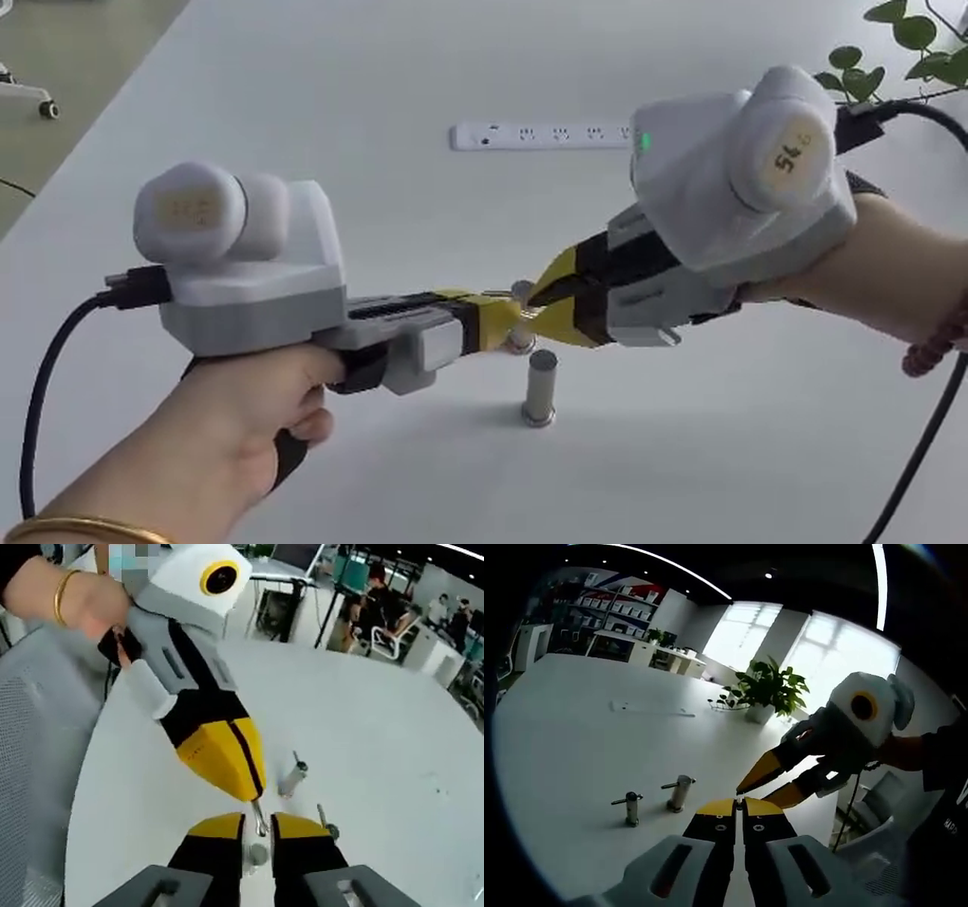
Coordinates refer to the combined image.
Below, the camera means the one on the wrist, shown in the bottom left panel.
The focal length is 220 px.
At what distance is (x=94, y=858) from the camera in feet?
0.550

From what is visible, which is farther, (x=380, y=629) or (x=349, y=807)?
(x=380, y=629)

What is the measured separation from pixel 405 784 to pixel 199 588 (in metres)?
0.400

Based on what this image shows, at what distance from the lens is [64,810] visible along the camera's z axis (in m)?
0.221

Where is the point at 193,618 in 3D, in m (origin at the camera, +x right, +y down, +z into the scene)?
(-0.035, -0.075, 0.143)

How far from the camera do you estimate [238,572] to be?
0.402 ft

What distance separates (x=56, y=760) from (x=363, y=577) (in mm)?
1939

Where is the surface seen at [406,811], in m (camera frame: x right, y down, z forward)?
(0.254, 0.138, 0.261)

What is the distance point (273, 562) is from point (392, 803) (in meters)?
0.847

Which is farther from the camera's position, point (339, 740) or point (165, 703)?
point (339, 740)

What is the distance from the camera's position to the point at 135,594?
0.338 ft

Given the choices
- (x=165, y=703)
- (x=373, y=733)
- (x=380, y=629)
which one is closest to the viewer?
(x=165, y=703)

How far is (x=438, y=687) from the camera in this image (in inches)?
25.99

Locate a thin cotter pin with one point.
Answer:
(258, 814)

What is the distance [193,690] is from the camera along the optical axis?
11.5 centimetres

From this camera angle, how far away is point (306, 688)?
43.5 centimetres

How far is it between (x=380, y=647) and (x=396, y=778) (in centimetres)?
214.4

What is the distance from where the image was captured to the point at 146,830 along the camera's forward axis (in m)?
0.206
